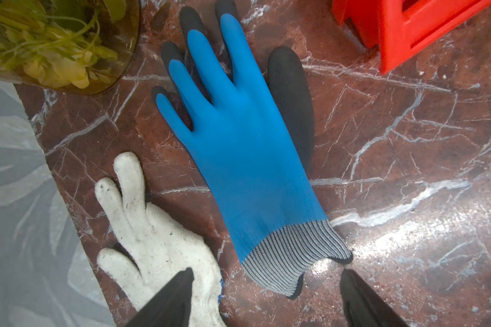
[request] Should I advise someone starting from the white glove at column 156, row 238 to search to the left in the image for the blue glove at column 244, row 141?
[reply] No
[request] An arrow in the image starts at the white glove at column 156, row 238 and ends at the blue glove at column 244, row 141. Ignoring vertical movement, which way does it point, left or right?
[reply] Right
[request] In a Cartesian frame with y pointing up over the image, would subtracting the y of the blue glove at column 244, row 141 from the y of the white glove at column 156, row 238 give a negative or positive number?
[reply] Negative
